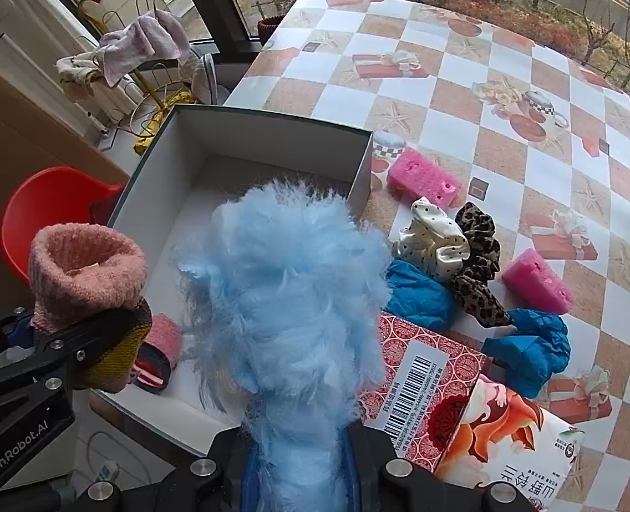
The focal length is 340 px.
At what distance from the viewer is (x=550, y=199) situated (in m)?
0.33

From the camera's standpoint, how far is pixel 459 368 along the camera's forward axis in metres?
0.15

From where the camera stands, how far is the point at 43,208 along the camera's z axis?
0.57 metres

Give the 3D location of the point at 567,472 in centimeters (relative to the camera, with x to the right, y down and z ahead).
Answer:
(22.0, 16.9, 18.6)

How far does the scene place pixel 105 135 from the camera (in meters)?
1.24

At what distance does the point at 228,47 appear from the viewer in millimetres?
977

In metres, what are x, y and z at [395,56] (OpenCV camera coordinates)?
(0.112, -0.285, 0.415)

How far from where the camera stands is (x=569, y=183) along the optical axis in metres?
0.33

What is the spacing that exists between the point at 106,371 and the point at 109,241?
0.07 metres

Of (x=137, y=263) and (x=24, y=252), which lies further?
(x=24, y=252)

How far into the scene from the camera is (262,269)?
0.279ft

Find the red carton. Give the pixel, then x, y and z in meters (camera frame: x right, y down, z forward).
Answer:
[422, 385], at (0.054, 0.063, 0.155)

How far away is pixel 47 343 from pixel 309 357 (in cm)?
12.1

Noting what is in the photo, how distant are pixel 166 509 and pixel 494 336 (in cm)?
31.8

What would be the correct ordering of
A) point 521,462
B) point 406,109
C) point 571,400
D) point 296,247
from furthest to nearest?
point 406,109
point 571,400
point 521,462
point 296,247

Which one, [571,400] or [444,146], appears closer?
[571,400]

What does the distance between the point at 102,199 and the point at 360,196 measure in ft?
2.26

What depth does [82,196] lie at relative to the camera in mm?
668
